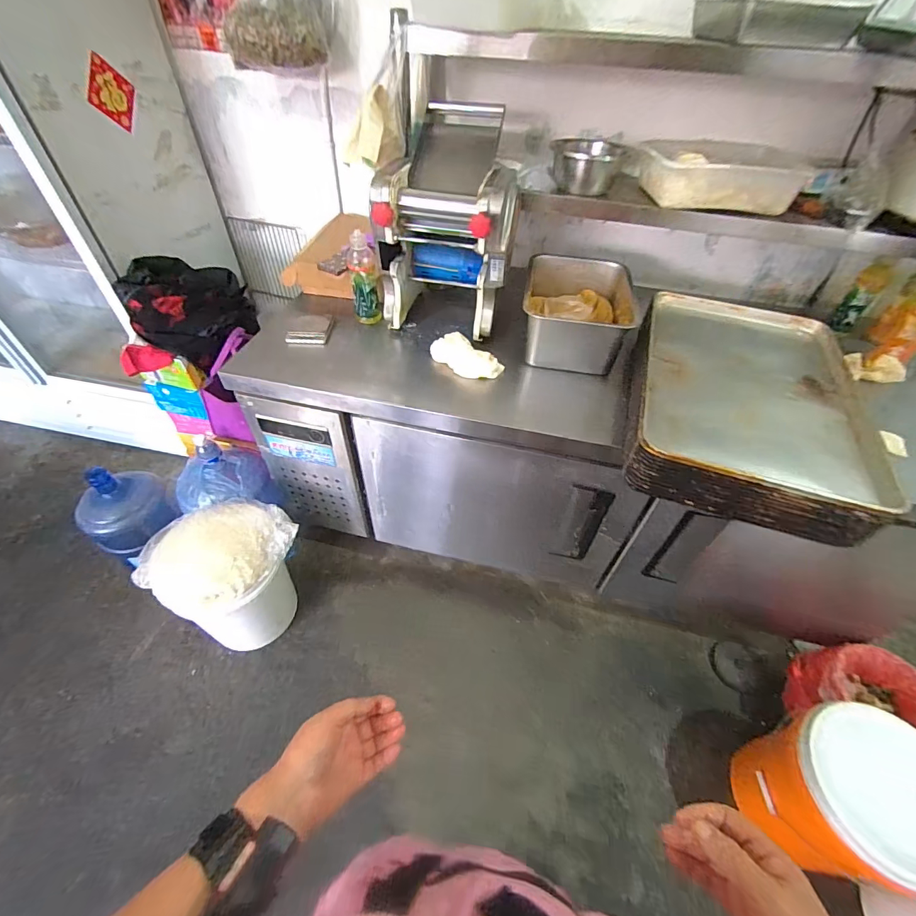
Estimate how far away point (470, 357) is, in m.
0.996
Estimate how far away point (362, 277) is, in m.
1.067
